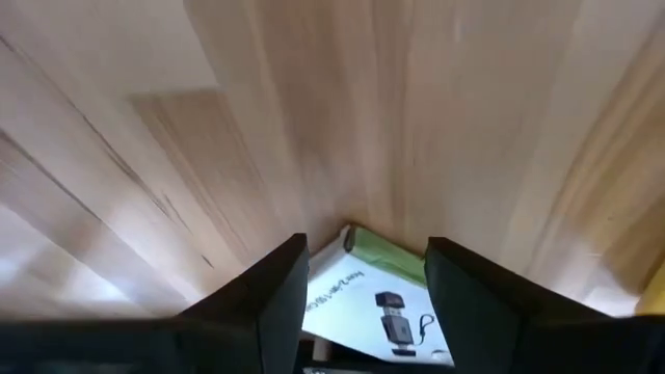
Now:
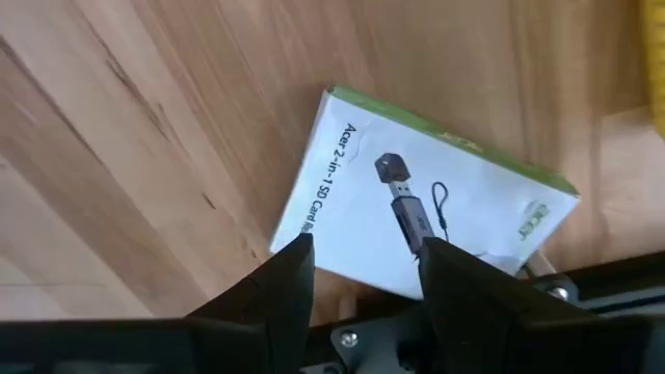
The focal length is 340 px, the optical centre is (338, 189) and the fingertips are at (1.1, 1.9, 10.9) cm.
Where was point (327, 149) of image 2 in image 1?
[334, 279]
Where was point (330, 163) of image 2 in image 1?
[333, 287]
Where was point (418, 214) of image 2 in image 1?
[402, 326]
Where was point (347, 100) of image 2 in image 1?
[362, 259]
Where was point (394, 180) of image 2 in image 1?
[389, 306]
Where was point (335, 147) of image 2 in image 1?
[341, 278]
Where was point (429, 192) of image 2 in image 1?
[417, 318]
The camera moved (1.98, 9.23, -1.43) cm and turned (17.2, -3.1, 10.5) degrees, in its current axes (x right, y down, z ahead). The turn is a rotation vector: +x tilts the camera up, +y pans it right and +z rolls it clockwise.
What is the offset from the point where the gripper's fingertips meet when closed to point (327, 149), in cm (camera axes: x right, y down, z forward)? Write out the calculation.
In image 1: (334, 279)
Lens distortion: small
Without the rotation = (334, 279) rotated by (-17.2, 3.1, -10.5) degrees = (382, 399)
Disparity in y = 399 - 149 = 250 px
Pixels from centre = 399 - 189 = 210 px
Depth = (focal length * move down - pixels from centre * move ahead) / disparity = (340 * 9.23 - 210 * (-1.43)) / 250 = (3138.2 - (-300.3)) / 250 = 3438.5 / 250 = 13.8 cm
Right of the camera = (x - centre x) * depth / focal length = (327 - 338) * 13.8 / 340 = -0.4 cm
Down from the camera = (y - centre y) * depth / focal length = (149 - 189) * 13.8 / 340 = -1.6 cm
Offset = (right, down, depth) - fingertips = (-0.4, -1.6, 13.8) - (1.1, 1.9, 10.9) = (-1.5, -3.5, 2.9) cm
Would closing now pinch that exact spot? no
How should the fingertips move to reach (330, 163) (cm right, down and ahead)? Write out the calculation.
In image 1: (333, 287)
Lens distortion: small
Without the rotation = (333, 287) rotated by (-17.2, 3.1, -10.5) degrees = (383, 409)
Disparity in y = 409 - 163 = 246 px
Pixels from centre = 409 - 189 = 220 px
Depth = (focal length * move down - pixels from centre * move ahead) / disparity = (340 * 9.23 - 220 * (-1.43)) / 246 = (3138.2 - (-314.6)) / 246 = 3452.8 / 246 = 14.0 cm
Right of the camera = (x - centre x) * depth / focal length = (330 - 338) * 14.0 / 340 = -0.3 cm
Down from the camera = (y - centre y) * depth / focal length = (163 - 189) * 14.0 / 340 = -1.1 cm
Offset = (right, down, depth) - fingertips = (-0.3, -1.1, 14.0) - (1.1, 1.9, 10.9) = (-1.4, -3.0, 3.1) cm
Would closing now pinch that exact spot? no
